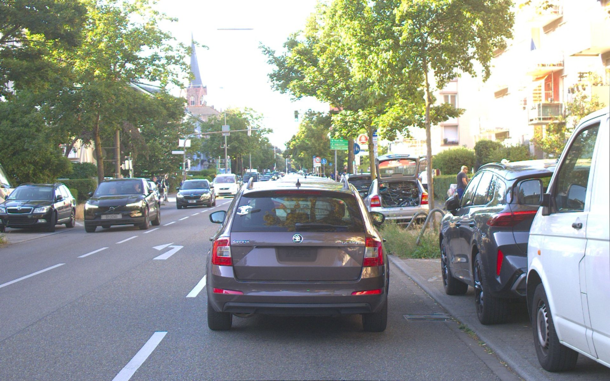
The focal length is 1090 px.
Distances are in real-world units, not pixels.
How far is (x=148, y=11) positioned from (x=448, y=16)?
22715 millimetres

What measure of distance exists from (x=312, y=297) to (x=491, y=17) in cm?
1153

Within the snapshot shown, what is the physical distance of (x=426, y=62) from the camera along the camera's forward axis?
815 inches

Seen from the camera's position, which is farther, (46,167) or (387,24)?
(46,167)

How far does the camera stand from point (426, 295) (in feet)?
45.8

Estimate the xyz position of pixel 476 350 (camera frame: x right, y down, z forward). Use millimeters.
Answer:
(1530, 1437, 9601)

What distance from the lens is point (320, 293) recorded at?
9360 millimetres

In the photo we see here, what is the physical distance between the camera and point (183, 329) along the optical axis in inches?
426

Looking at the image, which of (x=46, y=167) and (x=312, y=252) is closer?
(x=312, y=252)

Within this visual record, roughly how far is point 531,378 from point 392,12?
13115mm

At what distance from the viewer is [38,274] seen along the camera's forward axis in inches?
687

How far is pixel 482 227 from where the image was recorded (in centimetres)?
1022

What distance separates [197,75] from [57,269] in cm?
2511

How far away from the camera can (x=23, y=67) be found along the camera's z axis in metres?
28.5

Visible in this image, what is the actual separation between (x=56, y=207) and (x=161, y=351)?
953 inches

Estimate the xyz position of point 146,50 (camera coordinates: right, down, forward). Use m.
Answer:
(-5.91, -5.14, 41.21)

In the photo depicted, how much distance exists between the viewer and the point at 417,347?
9.82 metres

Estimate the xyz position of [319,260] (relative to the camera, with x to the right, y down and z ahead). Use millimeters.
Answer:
(141, 634, 9425)

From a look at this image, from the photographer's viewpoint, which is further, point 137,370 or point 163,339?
point 163,339

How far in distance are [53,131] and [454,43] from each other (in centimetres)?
2271

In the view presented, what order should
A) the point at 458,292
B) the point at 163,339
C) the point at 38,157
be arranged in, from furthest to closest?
the point at 38,157 → the point at 458,292 → the point at 163,339

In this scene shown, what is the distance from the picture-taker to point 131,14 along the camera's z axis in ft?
142

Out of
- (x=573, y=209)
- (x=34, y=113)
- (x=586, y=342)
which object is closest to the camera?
(x=586, y=342)
